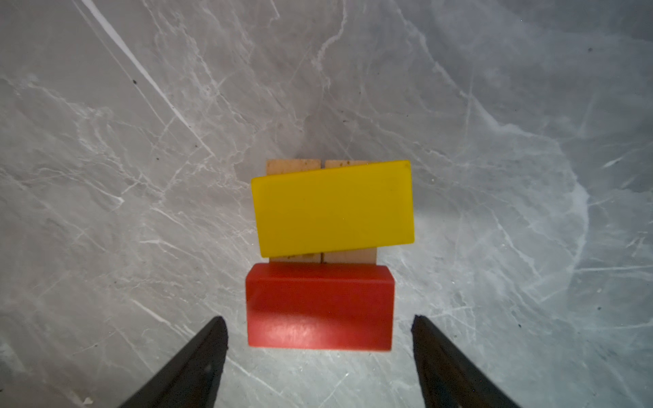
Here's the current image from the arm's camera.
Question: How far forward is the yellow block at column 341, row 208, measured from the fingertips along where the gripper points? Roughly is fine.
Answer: 14 millimetres or so.

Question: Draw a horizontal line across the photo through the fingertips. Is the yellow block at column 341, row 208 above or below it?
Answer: In the photo, the yellow block at column 341, row 208 is above the fingertips.

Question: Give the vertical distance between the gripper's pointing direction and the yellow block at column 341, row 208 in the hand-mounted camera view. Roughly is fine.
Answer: Target offset 45 millimetres up.

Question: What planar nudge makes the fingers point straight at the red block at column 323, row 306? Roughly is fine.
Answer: I'd say 3 millimetres to the right and 10 millimetres up.

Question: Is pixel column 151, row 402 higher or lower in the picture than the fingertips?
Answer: In the picture, pixel column 151, row 402 appears lower than the fingertips.

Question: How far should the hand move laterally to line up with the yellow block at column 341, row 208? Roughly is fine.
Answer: 10 millimetres to the right or so.

